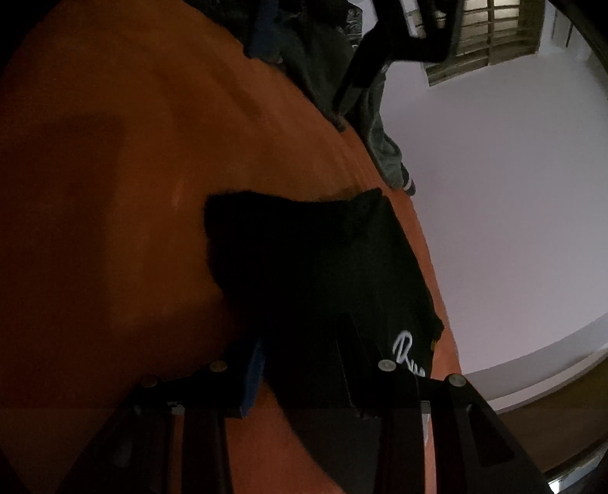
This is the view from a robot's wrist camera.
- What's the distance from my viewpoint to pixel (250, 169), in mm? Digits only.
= 157
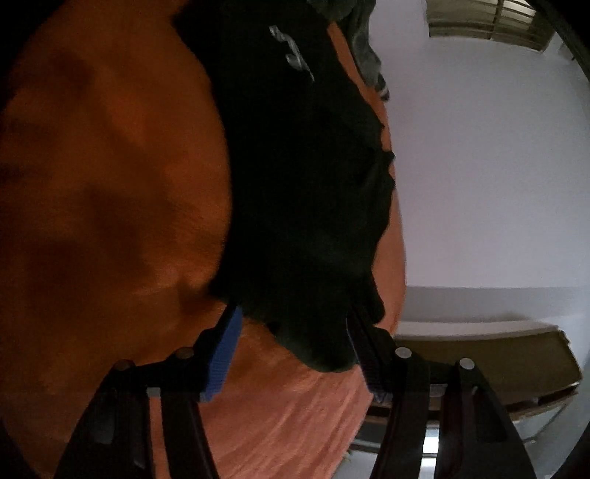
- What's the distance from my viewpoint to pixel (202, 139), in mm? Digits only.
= 123
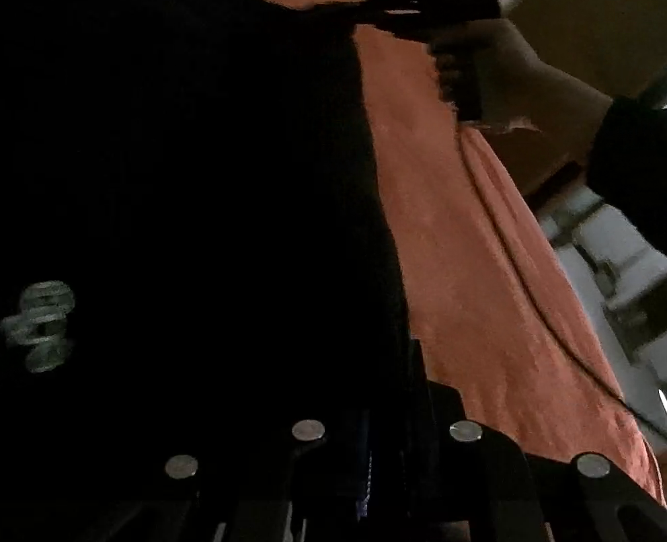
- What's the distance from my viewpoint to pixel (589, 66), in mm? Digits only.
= 857
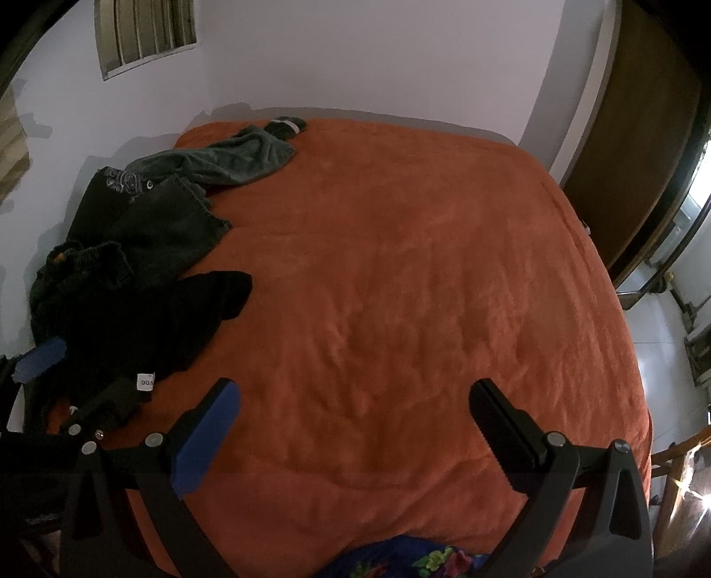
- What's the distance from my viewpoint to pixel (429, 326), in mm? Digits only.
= 440
